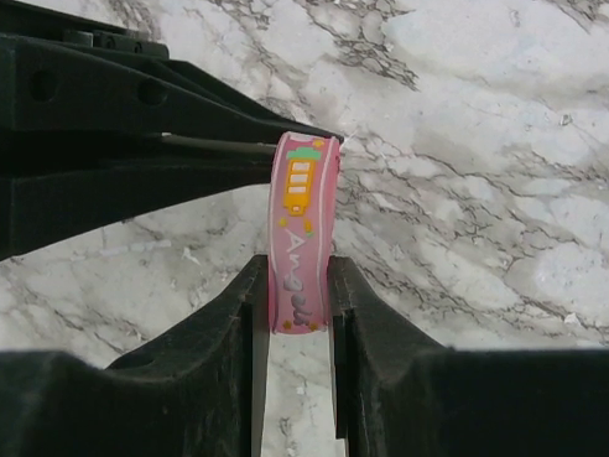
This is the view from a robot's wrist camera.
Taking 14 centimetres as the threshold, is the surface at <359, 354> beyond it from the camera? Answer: no
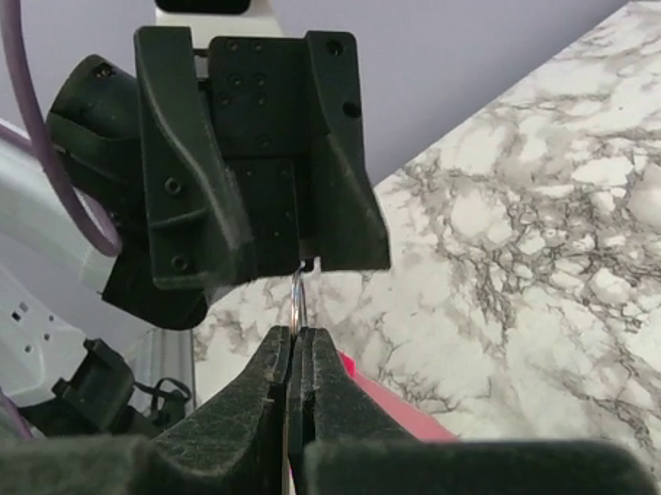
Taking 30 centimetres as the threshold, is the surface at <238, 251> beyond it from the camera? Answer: no
